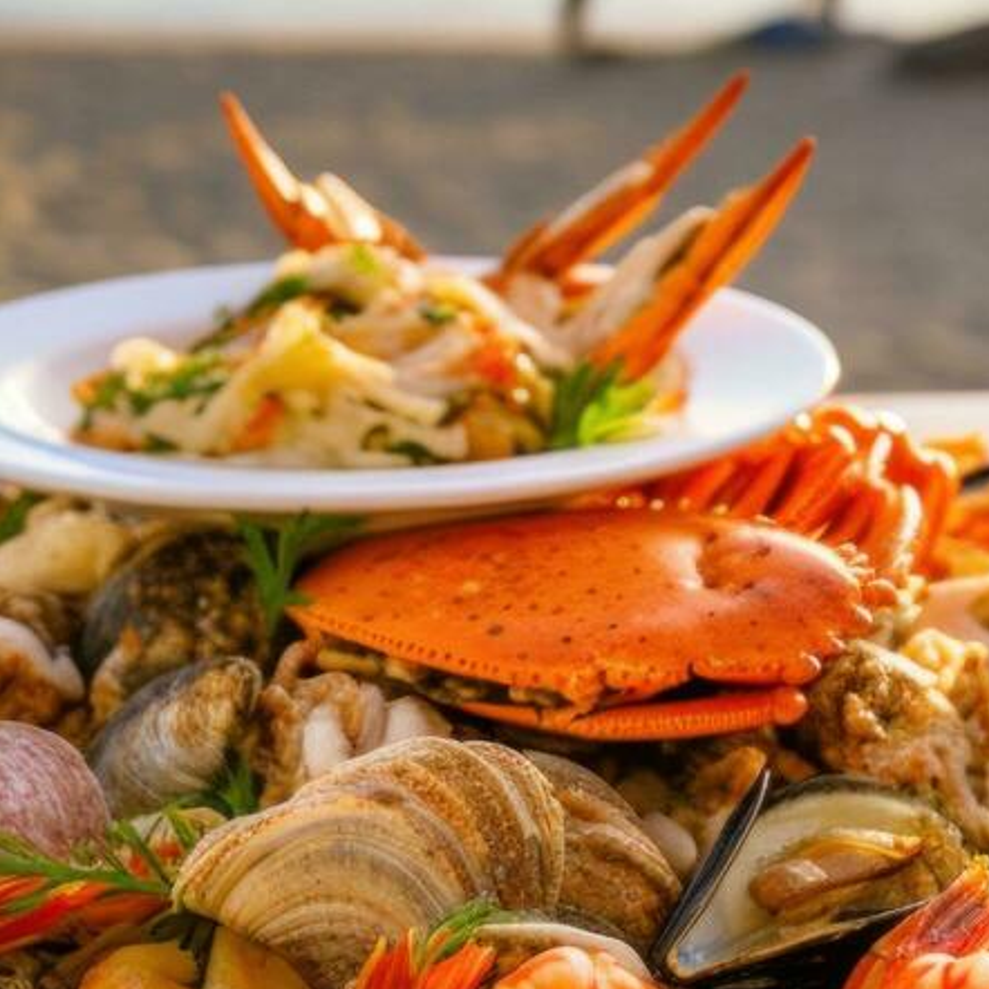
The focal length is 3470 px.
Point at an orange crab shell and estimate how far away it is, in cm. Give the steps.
Position in the image: (607, 611)
Edge pixels: (303, 598), (871, 625)
Size in pixels = √((871 − 303)² + (625 − 598)²) = 569 px
Real size ≈ 12.8 cm
Distance = focal length × real size / size in pixels = 3470 × 12.8 / 569 = 78.1 cm
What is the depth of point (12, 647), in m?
0.80
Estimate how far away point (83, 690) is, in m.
0.81
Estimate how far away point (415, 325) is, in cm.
93.2
